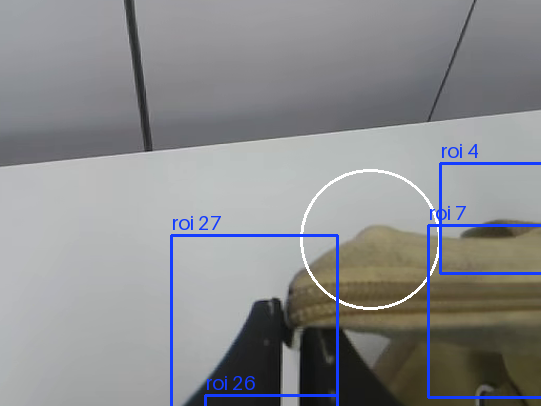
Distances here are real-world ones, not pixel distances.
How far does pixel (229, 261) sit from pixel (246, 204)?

5.9cm

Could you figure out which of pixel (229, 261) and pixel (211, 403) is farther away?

Pixel (229, 261)

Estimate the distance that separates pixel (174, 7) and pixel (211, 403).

45.7cm

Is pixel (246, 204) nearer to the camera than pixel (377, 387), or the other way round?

Pixel (377, 387)

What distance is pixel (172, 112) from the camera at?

56.2cm

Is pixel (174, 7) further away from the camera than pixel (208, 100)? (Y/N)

N

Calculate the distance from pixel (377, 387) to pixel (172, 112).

51.2cm

